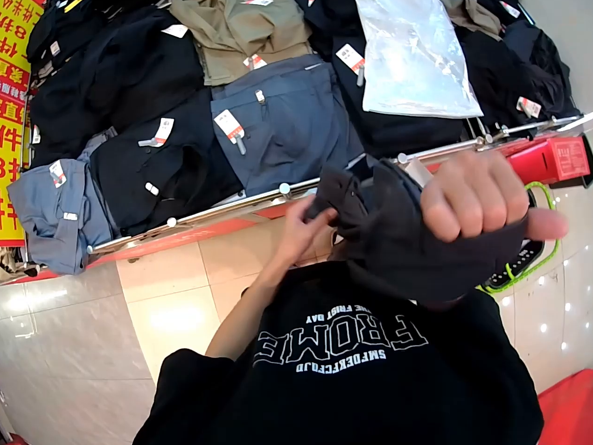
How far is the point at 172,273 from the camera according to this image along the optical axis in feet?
4.709

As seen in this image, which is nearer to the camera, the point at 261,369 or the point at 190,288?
the point at 261,369

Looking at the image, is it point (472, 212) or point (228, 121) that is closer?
point (472, 212)

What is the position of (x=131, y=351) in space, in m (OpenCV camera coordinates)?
(-1.034, 0.829, 1.476)

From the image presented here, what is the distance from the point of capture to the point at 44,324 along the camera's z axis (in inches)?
58.20

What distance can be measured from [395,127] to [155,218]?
649mm

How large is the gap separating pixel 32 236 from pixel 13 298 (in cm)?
195.1

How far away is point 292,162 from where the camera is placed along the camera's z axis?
2.384 feet

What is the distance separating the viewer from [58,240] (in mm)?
638

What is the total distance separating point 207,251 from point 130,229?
863mm

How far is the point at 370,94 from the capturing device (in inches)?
24.89

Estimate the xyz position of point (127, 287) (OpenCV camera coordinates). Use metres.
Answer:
(-0.991, 0.383, 1.456)

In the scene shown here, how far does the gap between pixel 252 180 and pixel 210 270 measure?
0.889 metres

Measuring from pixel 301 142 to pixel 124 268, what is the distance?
4.408 ft

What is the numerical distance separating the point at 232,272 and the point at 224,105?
1040mm

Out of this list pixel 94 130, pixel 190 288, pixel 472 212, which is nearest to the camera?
pixel 472 212

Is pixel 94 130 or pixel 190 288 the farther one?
pixel 190 288

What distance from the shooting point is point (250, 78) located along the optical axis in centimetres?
71.7

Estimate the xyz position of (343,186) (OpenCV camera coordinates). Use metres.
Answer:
(0.057, -0.044, 0.347)

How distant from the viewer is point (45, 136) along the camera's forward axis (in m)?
0.689

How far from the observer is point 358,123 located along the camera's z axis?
70.6 cm

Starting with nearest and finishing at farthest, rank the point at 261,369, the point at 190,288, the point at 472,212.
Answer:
the point at 472,212 → the point at 261,369 → the point at 190,288

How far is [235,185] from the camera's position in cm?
76.3
